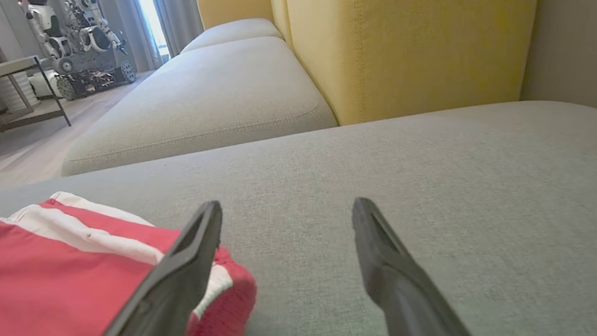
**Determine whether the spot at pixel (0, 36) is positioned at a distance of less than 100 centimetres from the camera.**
No

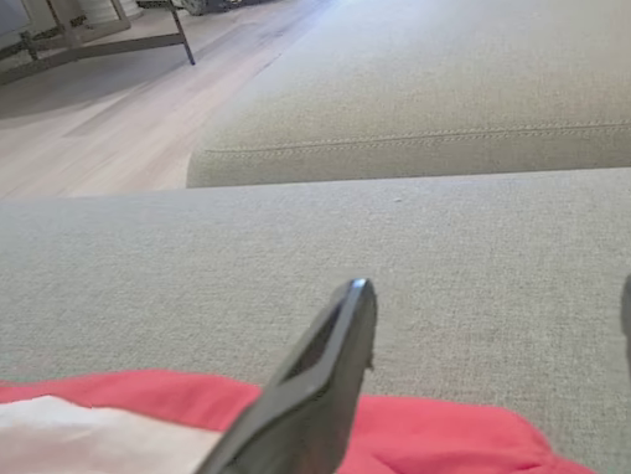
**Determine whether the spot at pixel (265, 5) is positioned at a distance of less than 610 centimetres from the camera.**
Yes

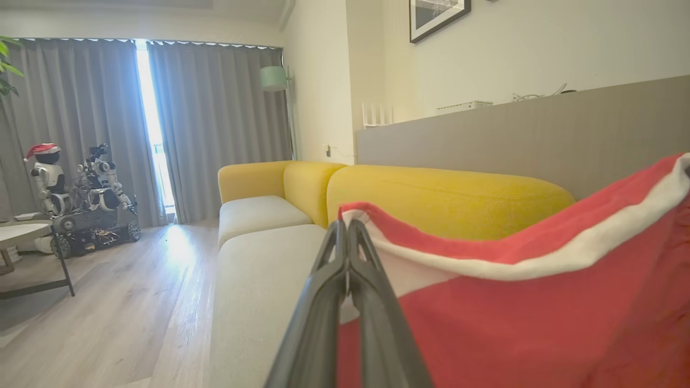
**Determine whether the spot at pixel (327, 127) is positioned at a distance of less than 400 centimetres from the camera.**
Yes

